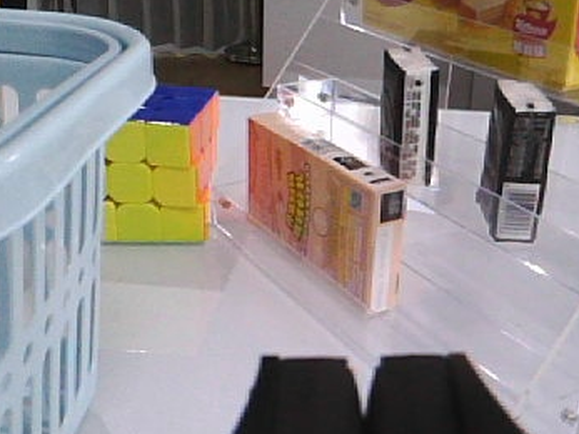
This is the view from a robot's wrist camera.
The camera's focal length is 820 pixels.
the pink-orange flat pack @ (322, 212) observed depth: 51.7 cm
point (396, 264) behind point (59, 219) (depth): 18.7 cm
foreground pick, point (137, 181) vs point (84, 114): Point (84, 114)
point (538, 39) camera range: 45.0 cm
